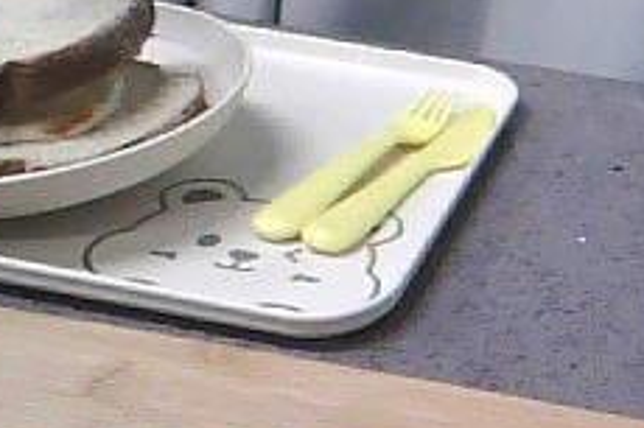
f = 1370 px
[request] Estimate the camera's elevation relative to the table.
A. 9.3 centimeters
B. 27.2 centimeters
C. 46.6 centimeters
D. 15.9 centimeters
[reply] B. 27.2 centimeters
